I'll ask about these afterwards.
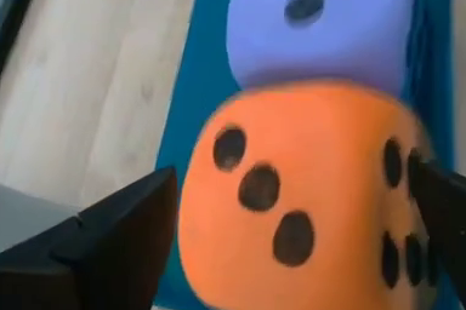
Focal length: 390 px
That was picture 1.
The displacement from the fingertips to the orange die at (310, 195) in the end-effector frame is one centimetre right, one centimetre down and one centimetre forward.
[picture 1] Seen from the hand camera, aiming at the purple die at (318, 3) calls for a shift up.
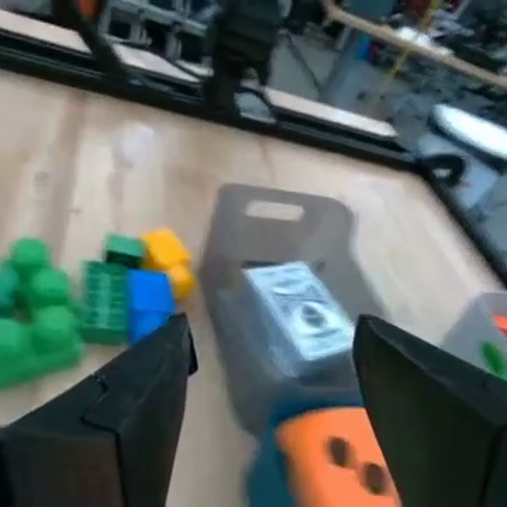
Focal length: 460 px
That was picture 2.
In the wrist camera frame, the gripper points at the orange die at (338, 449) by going down.
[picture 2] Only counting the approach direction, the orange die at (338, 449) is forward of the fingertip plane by nine centimetres.
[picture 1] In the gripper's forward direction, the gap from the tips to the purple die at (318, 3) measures six centimetres.
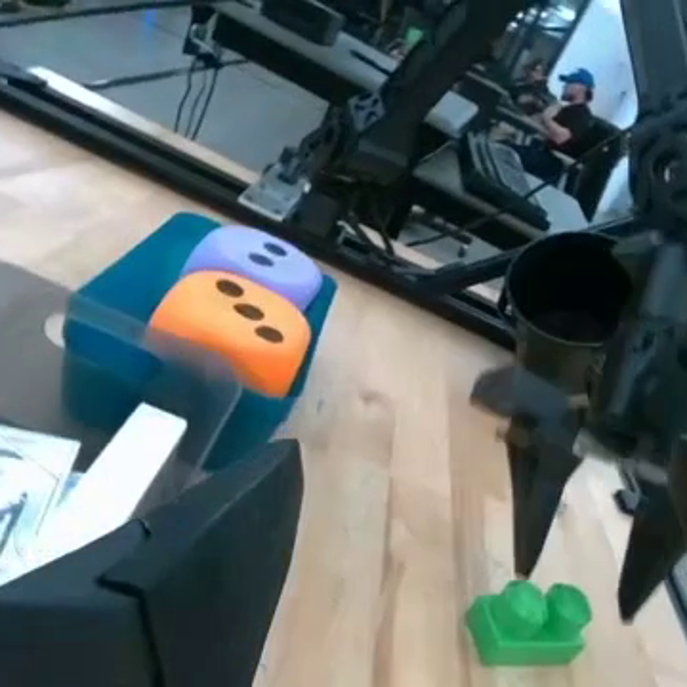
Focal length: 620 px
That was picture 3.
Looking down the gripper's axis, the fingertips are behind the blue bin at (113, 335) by eighteen centimetres.
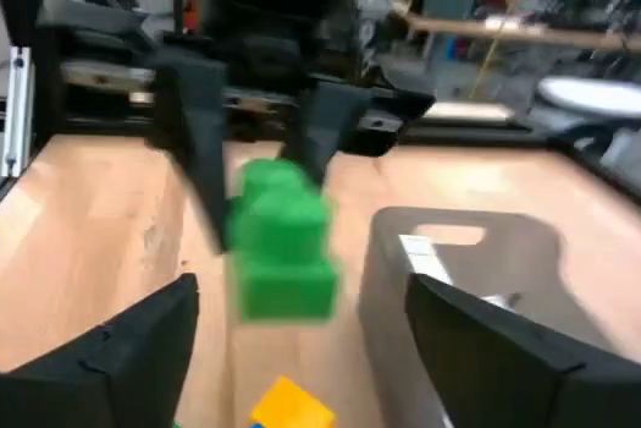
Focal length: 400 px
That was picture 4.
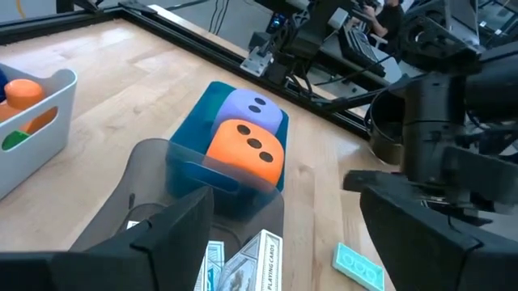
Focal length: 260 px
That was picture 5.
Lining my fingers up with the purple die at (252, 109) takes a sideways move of two centimetres left.
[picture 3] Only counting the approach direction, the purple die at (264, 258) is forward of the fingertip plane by thirty-one centimetres.
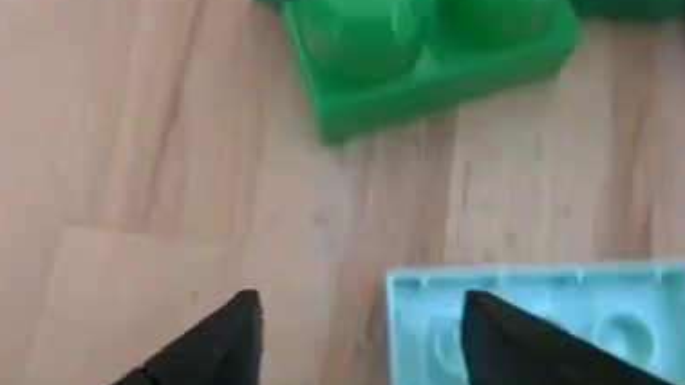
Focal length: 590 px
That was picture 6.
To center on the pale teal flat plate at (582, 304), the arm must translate right.
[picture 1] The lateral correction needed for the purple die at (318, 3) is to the right.
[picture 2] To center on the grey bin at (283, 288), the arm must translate right.
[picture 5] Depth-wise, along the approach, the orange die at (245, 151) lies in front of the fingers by sixteen centimetres.
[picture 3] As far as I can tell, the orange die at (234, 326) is thirty-three centimetres from the camera.
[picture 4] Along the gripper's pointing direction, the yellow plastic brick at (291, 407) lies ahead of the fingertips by seven centimetres.
